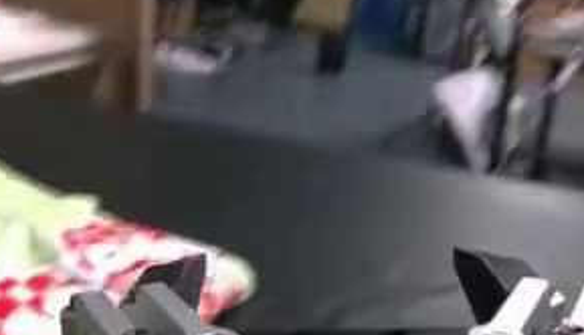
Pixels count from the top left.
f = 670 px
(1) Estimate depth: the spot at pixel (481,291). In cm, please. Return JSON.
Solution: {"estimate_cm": 21.6}
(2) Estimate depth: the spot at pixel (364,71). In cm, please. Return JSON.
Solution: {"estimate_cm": 561.3}
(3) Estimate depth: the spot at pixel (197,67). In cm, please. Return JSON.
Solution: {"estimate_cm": 489.0}
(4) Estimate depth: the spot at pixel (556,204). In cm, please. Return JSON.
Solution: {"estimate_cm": 61.3}
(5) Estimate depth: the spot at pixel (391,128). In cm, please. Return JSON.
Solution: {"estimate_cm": 398.5}
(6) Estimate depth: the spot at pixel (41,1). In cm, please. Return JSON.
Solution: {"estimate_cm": 162.2}
